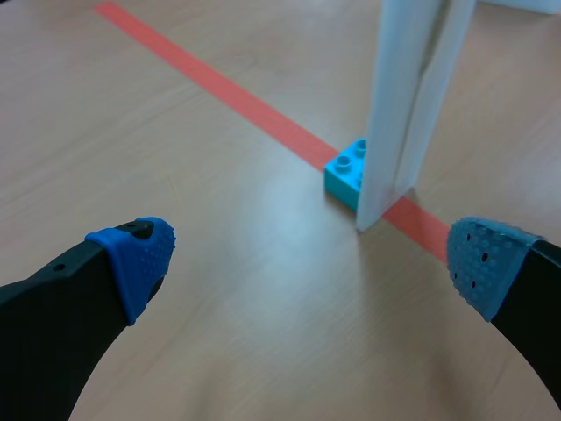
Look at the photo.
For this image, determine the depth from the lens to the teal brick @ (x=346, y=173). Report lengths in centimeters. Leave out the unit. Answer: 18.6
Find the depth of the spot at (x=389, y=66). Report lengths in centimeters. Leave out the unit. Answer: 9.9
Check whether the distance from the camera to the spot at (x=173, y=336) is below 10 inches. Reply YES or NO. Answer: YES
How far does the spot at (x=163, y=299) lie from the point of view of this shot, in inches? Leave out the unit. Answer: 7.1
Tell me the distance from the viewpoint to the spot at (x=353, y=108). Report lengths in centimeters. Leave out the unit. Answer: 23.9
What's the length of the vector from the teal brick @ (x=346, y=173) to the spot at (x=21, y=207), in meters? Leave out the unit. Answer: 0.206
